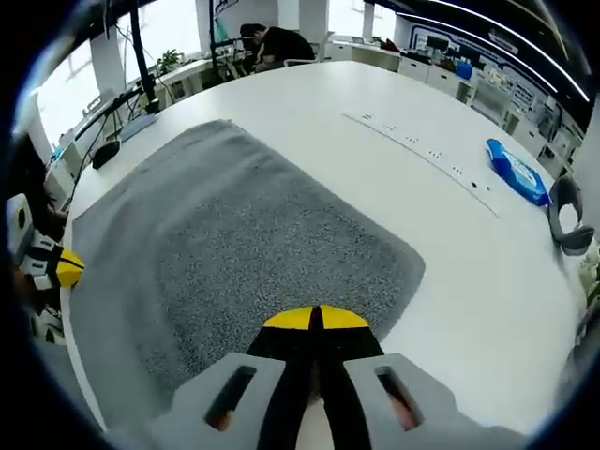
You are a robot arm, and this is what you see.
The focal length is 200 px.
what's the real distance the point at <413, 101> to the point at <447, 119>
Answer in a sentence.
The segment joining the point at <413, 101> and the point at <447, 119> has a length of 9.6cm.
How far does the point at <307, 269> lie from the point of view of this shot? Answer in a sentence.
Seen from the camera, the point at <307, 269> lies at a depth of 13.3cm.
Camera-to-point at <375, 295> range? Answer in a sentence.
The camera sees the point at <375, 295> at a depth of 11.8cm.
Guess how far the point at <372, 291> is from the lens. Answer in a sentence.
The camera sees the point at <372, 291> at a depth of 12.0cm.
Estimate the depth separation of the point at <413, 101> relative to the point at <469, 130>. Answer in a sentence.
The difference in camera distance, the point at <413, 101> minus the point at <469, 130>, is 5.8cm.
Could you tell me how far apart the point at <372, 291> and the point at <469, 130> really are? Answer in a sentence.
The point at <372, 291> and the point at <469, 130> sit about 46.7cm from each other.
Quick one: depth of the point at <209, 321>? Answer in a sentence.
Seen from the camera, the point at <209, 321> lies at a depth of 11.0cm.
